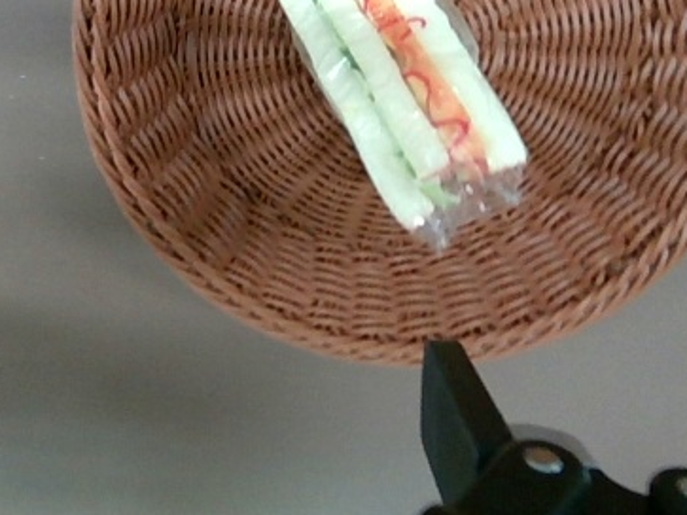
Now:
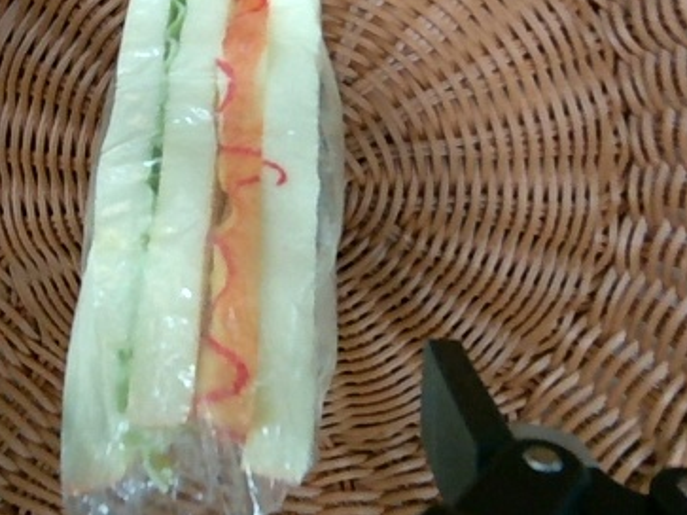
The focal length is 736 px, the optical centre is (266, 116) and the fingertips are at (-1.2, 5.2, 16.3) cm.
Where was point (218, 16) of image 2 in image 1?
out of view
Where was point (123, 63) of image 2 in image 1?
[293, 19]
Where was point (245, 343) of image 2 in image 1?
[456, 110]
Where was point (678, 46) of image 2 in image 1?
out of view
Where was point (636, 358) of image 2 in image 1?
[676, 119]
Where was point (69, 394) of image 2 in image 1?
[381, 186]
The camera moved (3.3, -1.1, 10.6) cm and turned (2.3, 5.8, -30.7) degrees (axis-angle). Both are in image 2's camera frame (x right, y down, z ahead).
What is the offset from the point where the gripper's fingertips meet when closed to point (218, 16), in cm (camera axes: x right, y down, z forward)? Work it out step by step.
Match in image 1: out of view, so can't triangulate
Depth ≈ 18.2 cm
Right of the camera = (x − centre x) × depth ÷ focal length = (218 − 266) × 18.2 ÷ 736 = -1.2 cm
Down from the camera = (y − centre y) × depth ÷ focal length = (16 − 116) × 18.2 ÷ 736 = -2.5 cm
Offset = (right, down, depth) − fingertips = (-1.2, -2.5, 18.2) − (-1.2, 5.2, 16.3) = (0.0, -7.7, 1.9) cm
Would closing now pinch that exact spot? no
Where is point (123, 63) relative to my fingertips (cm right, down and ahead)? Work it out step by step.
Match in image 1: (293, 19)
Lens distortion: small
Corrected for the turn = (293, 19) rotated by (-2.3, -5.8, 30.7) degrees = (260, 55)
Disparity in x = 260 − 123 = 137 px
Pixels from centre = 260 − 266 = -6 px
Depth = (focal length × move right − pixels from centre × move ahead) ÷ disparity = (736 × 3.3 − (-6) × 10.6) ÷ 137 = (2428.8 − (-63.6)) ÷ 137 = 2492.4 ÷ 137 = 18.2 cm
Right of the camera = (x − centre x) × depth ÷ focal length = (123 − 266) × 18.2 ÷ 736 = -3.5 cm
Down from the camera = (y − centre y) × depth ÷ focal length = (63 − 116) × 18.2 ÷ 736 = -1.3 cm
Offset = (right, down, depth) − fingertips = (-3.5, -1.3, 18.2) − (-1.2, 5.2, 16.3) = (-2.3, -6.5, 1.9) cm
Would closing now pinch that exact spot? no
